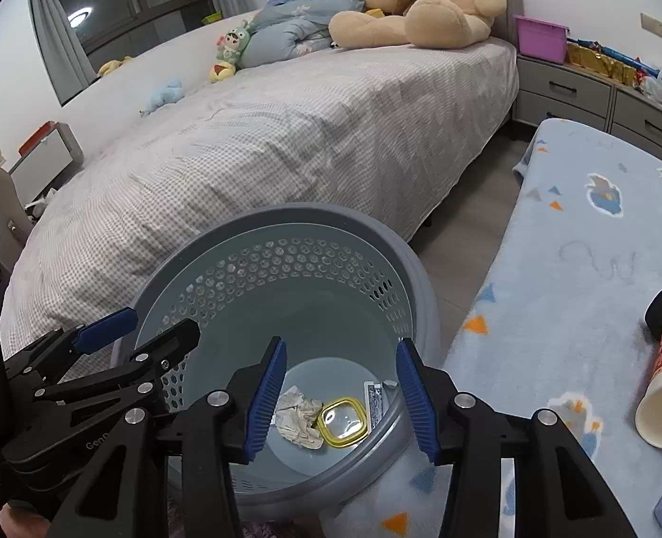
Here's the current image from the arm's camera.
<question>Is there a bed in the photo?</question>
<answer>Yes, there is.</answer>
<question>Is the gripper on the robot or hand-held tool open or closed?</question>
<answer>The gripper is open.</answer>
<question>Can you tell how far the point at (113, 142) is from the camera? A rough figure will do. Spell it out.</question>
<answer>thirty-nine inches</answer>
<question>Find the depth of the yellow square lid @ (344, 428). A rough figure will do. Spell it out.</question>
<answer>fourteen inches</answer>
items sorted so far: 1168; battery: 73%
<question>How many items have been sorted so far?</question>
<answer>1168 items</answer>
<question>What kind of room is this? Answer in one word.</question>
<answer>Bedroom</answer>
